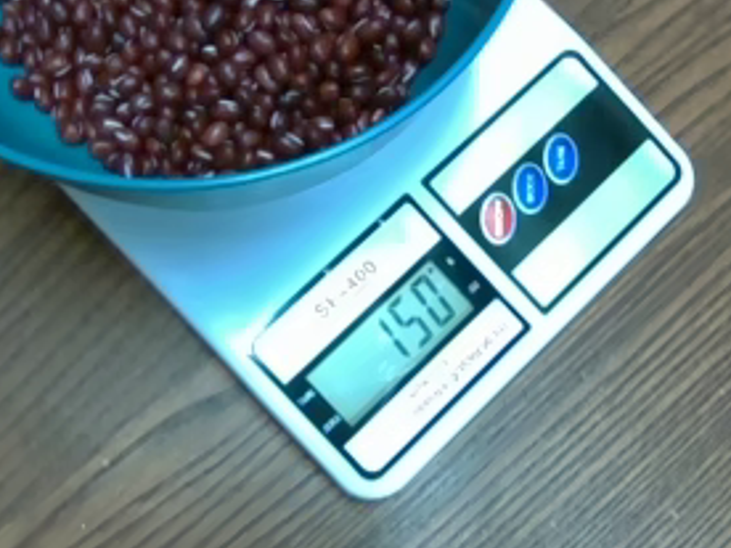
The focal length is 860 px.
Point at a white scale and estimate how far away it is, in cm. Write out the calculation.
Position in the image: (377, 292)
Edge pixels: (220, 354), (572, 29)
Apparent span = sqrt((572 - 220)^2 + (354 - 29)^2) = 479 px
Real span ≈ 15.3 cm
Depth = focal length * real span / apparent span = 860 * 15.3 / 479 = 27.5 cm
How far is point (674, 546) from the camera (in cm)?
26.9
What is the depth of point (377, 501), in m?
0.27
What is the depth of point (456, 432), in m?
0.27
